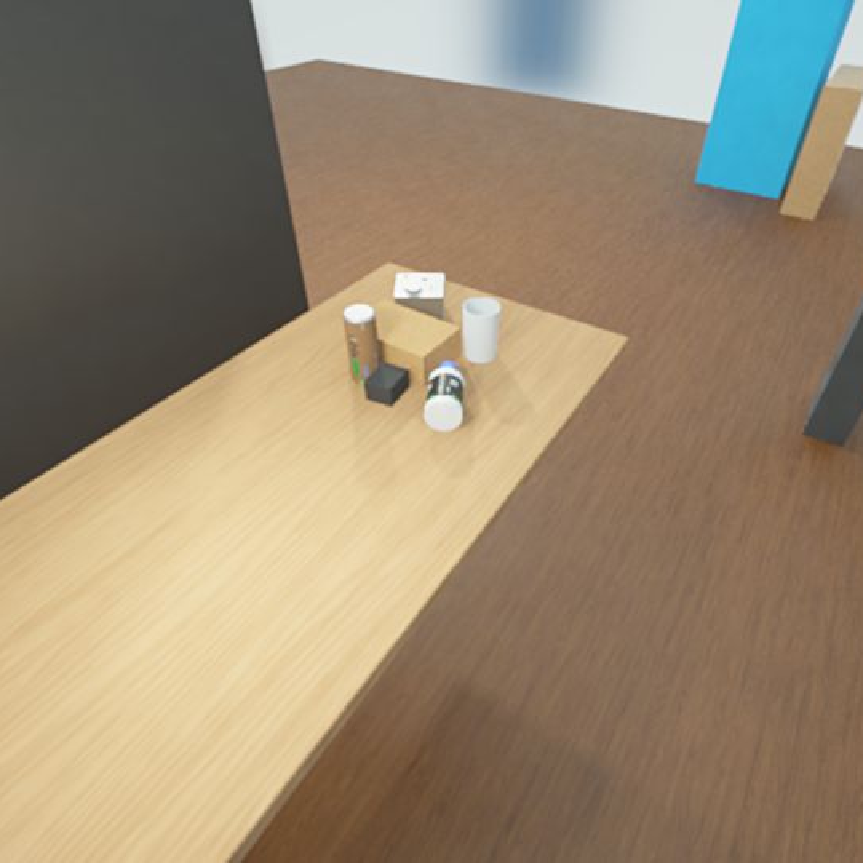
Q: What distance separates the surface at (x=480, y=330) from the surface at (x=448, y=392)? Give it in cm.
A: About 17.2 cm.
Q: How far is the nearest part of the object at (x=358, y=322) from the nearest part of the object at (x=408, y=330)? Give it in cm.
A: About 0.9 cm.
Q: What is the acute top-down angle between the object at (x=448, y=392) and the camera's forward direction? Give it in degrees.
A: About 7 deg.
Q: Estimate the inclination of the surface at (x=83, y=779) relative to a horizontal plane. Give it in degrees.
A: About 0 deg.
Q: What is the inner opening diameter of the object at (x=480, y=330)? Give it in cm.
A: About 6.3 cm.
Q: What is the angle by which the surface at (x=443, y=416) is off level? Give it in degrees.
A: About 90 deg.
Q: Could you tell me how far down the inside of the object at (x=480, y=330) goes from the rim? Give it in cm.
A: About 9.7 cm.
